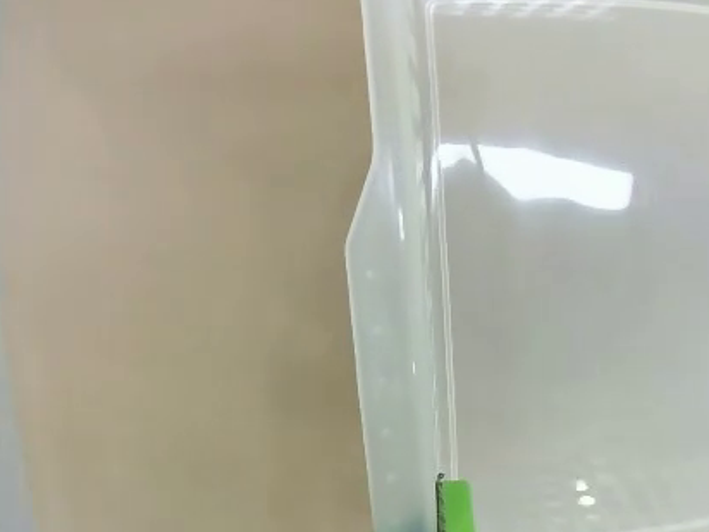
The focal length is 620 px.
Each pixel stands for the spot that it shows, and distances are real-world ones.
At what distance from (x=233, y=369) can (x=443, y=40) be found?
0.155 meters

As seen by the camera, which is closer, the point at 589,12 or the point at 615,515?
the point at 589,12

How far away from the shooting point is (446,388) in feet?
0.729

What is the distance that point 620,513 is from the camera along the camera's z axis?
0.219m

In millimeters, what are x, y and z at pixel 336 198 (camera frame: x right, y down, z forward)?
(-7, -25, 231)

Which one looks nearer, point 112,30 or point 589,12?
point 589,12

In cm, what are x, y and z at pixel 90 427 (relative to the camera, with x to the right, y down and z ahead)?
(-13.3, 7.7, 28.5)

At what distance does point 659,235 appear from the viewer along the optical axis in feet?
0.661

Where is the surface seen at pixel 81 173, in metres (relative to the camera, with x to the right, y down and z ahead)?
(-0.119, -0.042, 0.254)

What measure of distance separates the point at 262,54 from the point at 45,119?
0.108m

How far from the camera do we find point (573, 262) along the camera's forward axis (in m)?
0.207

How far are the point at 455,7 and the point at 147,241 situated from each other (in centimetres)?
15.3

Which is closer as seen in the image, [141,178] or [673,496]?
[673,496]

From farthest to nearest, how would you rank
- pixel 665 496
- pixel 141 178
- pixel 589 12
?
pixel 141 178
pixel 665 496
pixel 589 12

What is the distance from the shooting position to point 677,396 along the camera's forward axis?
0.213 meters

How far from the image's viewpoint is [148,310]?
0.856 feet

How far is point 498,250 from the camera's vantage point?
209 millimetres

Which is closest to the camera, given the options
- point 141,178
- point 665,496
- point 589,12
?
point 589,12

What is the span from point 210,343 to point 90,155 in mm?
97

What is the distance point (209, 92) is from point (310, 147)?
4.7cm

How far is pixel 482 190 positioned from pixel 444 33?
0.055m

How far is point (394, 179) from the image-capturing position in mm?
108

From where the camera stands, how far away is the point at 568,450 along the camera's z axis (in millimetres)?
221
